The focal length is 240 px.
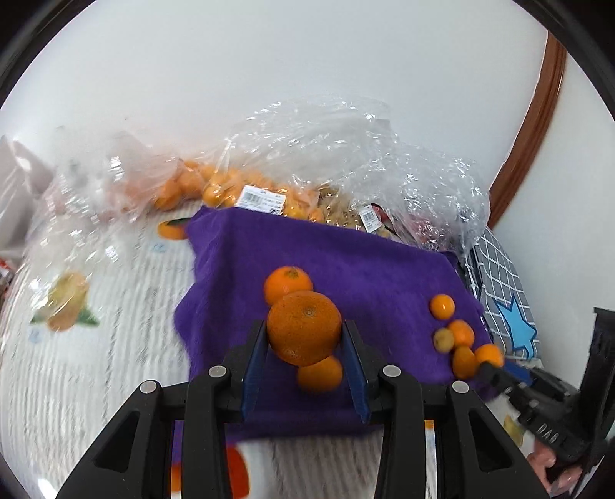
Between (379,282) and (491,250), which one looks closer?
(379,282)

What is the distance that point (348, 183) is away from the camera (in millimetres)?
335

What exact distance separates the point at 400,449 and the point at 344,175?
34.9cm

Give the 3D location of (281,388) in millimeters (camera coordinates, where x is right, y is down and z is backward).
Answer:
(-17, 92, -161)

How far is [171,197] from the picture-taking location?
0.252 metres

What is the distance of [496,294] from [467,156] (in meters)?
0.337

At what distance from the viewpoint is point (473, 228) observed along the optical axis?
32.4cm

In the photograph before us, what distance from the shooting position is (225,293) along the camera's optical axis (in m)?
0.193

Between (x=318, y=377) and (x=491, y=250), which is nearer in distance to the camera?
(x=318, y=377)

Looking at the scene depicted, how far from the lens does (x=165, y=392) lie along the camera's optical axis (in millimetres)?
66

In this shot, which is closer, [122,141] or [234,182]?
[122,141]

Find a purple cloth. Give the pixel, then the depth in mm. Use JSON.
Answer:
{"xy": [346, 261], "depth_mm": 288}

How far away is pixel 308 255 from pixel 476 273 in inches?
12.10

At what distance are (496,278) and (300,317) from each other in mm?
460

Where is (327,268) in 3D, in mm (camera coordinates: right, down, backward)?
(27, 2, -271)

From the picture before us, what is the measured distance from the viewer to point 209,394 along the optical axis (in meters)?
0.063

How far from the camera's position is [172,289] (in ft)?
0.632

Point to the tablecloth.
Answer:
(96, 326)

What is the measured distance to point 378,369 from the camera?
7.9 cm
